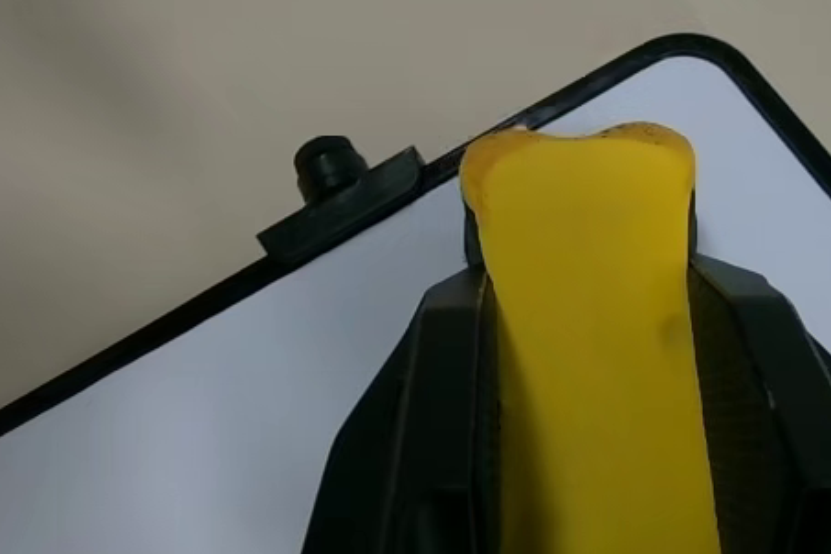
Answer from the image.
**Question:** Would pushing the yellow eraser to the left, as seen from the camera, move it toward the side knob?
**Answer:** yes

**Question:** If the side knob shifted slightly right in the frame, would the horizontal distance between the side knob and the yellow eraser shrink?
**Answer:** yes

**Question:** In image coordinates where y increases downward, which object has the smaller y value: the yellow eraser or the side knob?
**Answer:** the side knob

